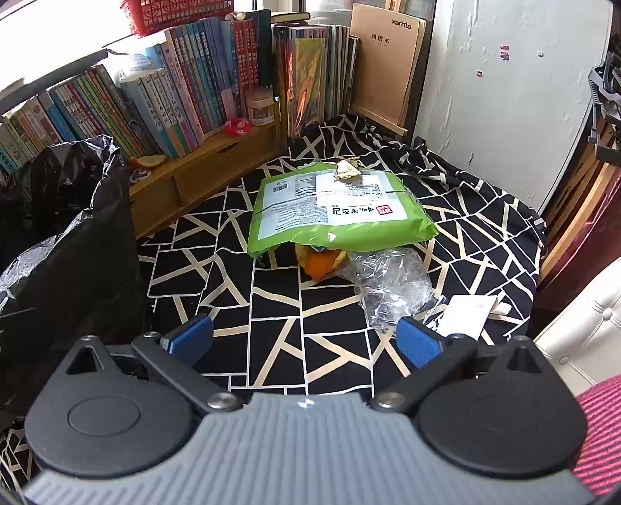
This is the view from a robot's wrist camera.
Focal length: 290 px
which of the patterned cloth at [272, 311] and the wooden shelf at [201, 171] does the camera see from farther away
The wooden shelf.
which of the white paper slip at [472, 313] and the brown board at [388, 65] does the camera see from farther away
The brown board.
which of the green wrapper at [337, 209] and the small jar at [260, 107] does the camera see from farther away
The small jar.
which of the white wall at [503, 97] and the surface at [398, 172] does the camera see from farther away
The surface at [398, 172].
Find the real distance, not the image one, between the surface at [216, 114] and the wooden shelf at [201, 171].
About 4.5 in.
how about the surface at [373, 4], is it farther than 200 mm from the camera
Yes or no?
Yes.
